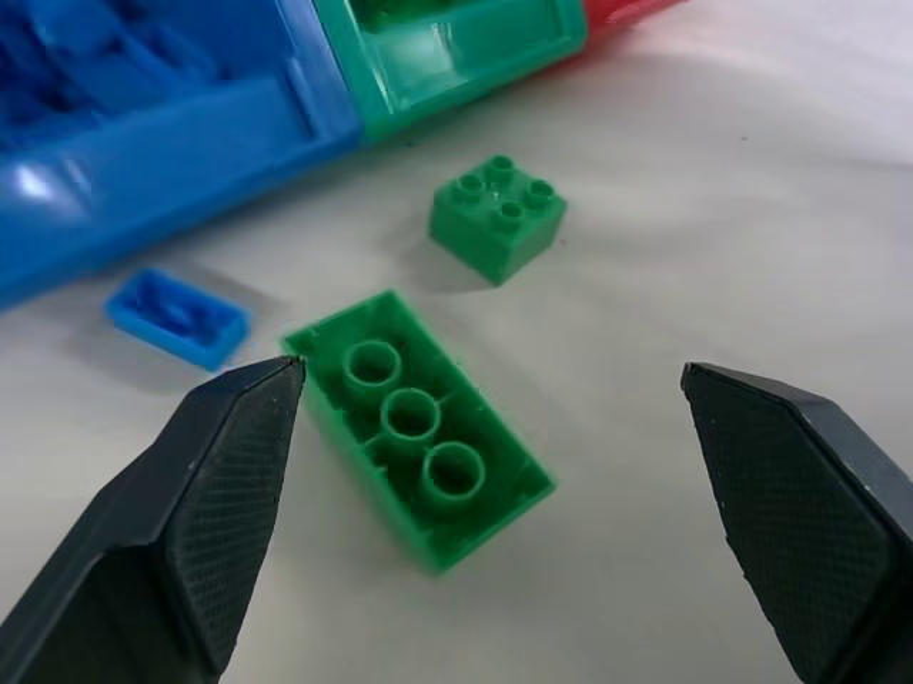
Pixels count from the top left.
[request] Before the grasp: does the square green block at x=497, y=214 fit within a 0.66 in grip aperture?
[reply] no
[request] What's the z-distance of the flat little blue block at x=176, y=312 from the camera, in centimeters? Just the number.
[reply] 15.3
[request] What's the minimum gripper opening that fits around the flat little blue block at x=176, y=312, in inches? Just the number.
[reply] 0.7
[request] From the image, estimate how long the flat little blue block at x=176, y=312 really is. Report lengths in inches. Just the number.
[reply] 1.3
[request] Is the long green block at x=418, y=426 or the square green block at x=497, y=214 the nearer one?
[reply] long green block
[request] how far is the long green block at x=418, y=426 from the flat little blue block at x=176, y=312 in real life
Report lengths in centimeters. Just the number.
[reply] 7.5
